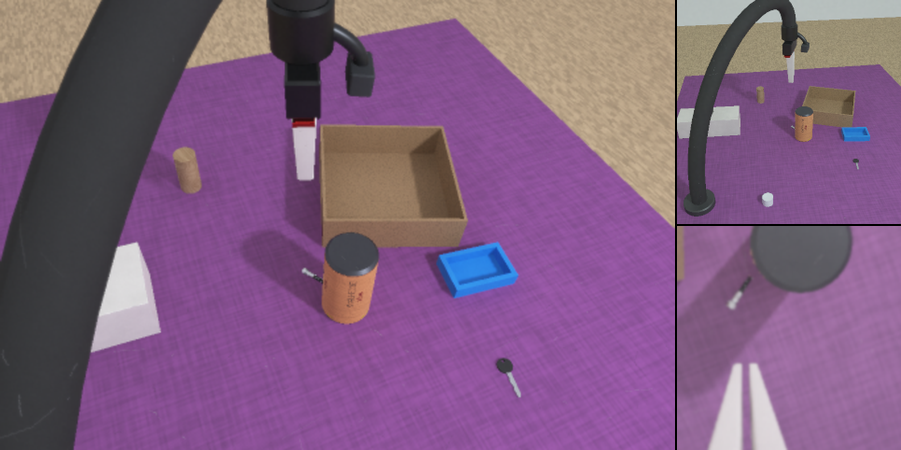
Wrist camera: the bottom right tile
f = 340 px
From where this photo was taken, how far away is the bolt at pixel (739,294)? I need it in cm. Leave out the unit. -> 32.3
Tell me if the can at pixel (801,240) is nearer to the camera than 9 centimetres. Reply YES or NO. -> NO
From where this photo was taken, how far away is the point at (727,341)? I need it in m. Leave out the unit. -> 0.340
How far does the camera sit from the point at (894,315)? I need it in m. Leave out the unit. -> 0.353
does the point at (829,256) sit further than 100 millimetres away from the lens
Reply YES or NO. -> YES
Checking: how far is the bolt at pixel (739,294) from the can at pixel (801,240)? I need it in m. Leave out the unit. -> 0.131
